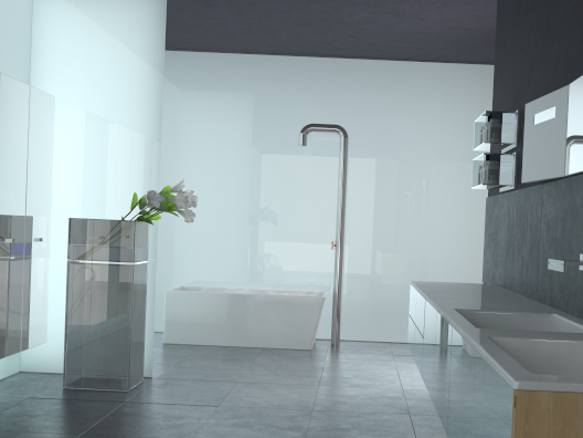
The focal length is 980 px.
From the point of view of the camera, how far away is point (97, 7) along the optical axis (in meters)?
9.46

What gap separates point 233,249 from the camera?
13.2m

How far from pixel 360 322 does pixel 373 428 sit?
5741 mm

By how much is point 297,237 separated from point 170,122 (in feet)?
7.51

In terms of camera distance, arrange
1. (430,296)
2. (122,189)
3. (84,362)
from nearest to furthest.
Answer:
(430,296) → (84,362) → (122,189)

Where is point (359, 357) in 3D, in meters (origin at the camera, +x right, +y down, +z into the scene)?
(0.80, 1.63, 11.42)

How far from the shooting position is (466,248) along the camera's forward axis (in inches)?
512

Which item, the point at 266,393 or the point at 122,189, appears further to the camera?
the point at 122,189

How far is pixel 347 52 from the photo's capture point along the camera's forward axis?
1279 centimetres

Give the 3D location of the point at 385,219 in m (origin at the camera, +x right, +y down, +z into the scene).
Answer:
(1.27, 0.01, 13.08)

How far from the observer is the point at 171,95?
1329 centimetres

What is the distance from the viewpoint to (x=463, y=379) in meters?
4.10

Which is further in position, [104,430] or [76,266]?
[76,266]

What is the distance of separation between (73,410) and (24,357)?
6.50 feet

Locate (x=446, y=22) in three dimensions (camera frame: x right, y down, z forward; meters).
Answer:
(1.69, -2.13, 10.64)

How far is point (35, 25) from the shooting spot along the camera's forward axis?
9503mm

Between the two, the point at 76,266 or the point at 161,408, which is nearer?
the point at 161,408

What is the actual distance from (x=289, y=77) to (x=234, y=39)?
45.7 inches

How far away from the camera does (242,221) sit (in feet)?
43.3

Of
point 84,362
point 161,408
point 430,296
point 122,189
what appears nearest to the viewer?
point 430,296

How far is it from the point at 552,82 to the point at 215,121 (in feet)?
24.5

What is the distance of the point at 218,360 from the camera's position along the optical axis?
1080cm

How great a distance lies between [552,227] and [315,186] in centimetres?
732
